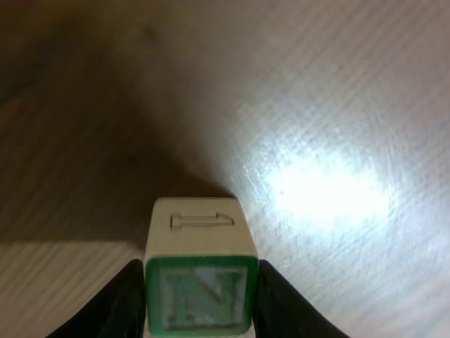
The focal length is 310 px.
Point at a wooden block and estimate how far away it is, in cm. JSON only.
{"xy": [202, 253], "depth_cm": 7.9}
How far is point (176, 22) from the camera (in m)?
0.084
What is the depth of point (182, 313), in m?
0.083
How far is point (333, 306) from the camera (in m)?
0.126
